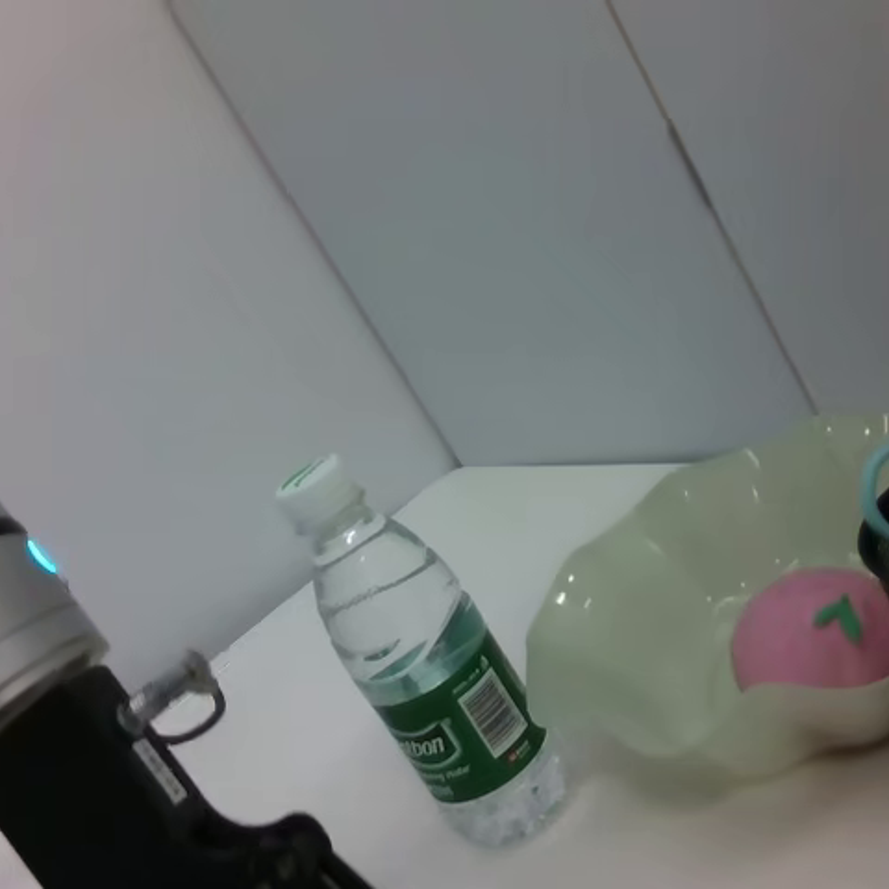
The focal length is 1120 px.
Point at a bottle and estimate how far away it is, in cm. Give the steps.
Pixel: (425, 667)
Opposite edges: (299, 470), (540, 831)
Apparent size = √((540 - 299)² + (831 - 470)²) = 434 px
Physical size ≈ 18.3 cm
Distance from the camera = focal length · physical size / apparent size = 1120 · 18.3 / 434 = 47.2 cm
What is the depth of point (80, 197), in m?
0.855
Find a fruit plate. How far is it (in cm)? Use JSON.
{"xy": [647, 632], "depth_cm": 52.5}
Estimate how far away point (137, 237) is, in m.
0.874
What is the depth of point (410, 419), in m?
0.974
